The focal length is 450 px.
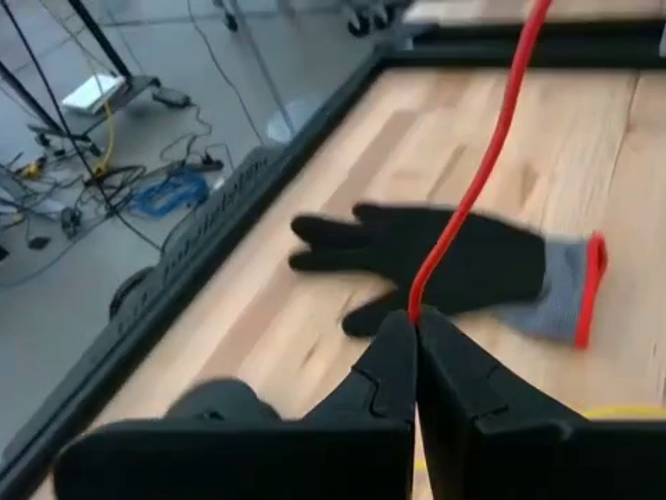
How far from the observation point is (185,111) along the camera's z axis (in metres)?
2.507

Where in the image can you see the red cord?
(483, 165)

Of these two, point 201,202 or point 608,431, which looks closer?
point 608,431

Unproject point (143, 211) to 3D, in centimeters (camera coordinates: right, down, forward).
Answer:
(-78.7, -15.9, 195.7)

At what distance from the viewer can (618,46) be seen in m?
0.391

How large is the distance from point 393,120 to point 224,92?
2280mm

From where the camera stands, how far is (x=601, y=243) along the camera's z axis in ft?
0.864

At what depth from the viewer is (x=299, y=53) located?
255.6 cm

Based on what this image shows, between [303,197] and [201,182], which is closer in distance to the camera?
[303,197]

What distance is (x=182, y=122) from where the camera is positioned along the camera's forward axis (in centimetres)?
242.4

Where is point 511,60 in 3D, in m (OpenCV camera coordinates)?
(0.182, -0.194, 0.444)

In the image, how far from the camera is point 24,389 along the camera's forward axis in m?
1.530

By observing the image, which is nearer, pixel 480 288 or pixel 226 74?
pixel 480 288

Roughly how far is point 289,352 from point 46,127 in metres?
2.798

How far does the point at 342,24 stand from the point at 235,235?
103.34 inches

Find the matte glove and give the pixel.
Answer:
[447,257]

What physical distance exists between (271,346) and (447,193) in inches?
7.23

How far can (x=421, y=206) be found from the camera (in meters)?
0.340

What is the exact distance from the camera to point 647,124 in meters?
0.341
